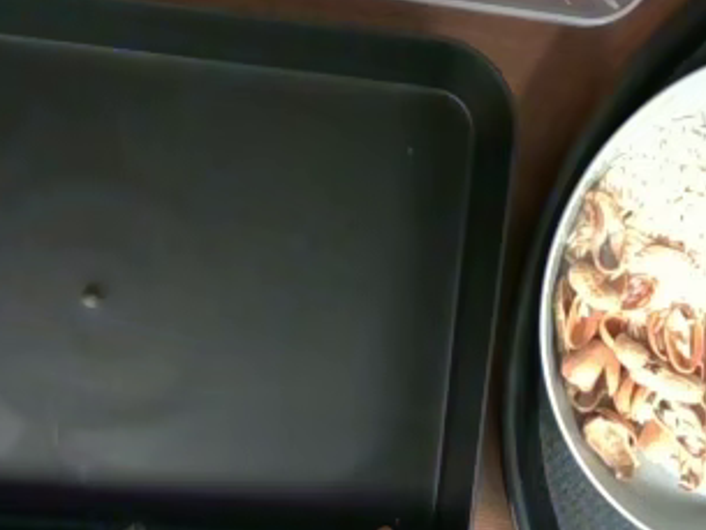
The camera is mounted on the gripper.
<question>depth from camera for the surface at (63, 482)</question>
<answer>0.286 m</answer>
<question>What's the z-distance of the surface at (68, 100) from the camera?</question>
<answer>0.272 m</answer>
<question>i need the depth for the surface at (697, 508)</question>
<answer>0.258 m</answer>
<question>For the log: distance between the surface at (311, 49) and the surface at (695, 211)?</question>
<answer>0.142 m</answer>
<question>From this vantage point, how far off is the surface at (695, 211)?</question>
<answer>0.246 m</answer>
